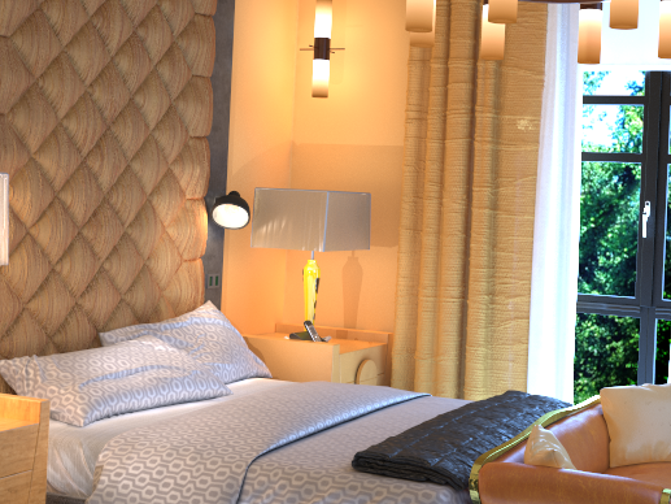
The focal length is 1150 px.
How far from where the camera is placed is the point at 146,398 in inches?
179

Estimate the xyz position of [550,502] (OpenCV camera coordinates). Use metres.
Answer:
(0.64, 0.74, 3.38)

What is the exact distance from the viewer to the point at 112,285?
16.7 ft

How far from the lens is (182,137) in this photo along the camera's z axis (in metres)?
5.44

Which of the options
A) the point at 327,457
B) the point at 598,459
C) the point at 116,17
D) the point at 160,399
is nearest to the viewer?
the point at 327,457

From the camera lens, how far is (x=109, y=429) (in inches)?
169

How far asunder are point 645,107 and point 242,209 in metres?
2.12

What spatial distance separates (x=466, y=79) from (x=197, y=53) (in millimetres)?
1335

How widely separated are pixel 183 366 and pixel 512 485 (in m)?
1.81

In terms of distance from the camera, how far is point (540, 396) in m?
4.81

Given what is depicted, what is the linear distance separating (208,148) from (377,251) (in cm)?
115

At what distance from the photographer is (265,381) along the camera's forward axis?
17.9 ft

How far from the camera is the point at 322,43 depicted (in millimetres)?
6127

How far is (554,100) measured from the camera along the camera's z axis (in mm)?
5601

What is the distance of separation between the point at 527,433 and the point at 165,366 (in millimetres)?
1578

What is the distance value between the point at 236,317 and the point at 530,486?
294 cm

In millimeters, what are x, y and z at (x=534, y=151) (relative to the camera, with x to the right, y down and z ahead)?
(989, -501, 5665)

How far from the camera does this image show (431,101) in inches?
230

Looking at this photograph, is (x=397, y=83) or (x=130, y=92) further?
(x=397, y=83)

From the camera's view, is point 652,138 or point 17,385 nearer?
point 17,385

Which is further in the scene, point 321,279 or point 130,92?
point 321,279

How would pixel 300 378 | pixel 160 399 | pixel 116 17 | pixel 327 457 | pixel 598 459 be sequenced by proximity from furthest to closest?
pixel 300 378 > pixel 116 17 > pixel 160 399 > pixel 598 459 > pixel 327 457

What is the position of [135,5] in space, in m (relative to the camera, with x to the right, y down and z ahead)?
(-0.86, -1.07, 5.09)
